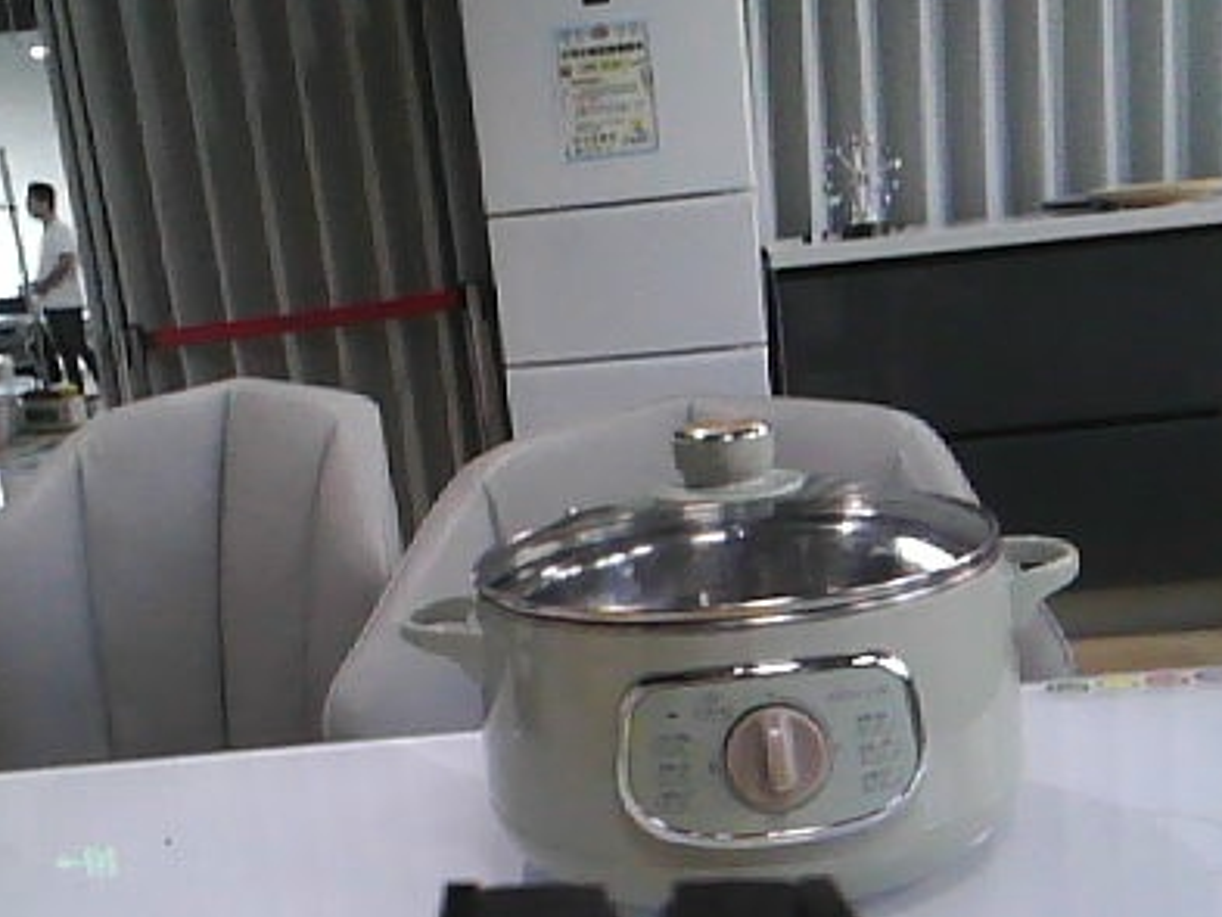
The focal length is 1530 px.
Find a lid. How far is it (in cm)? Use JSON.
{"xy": [583, 564], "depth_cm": 66.0}
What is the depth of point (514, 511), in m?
1.094
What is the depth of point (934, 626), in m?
0.614
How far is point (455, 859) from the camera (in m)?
0.743
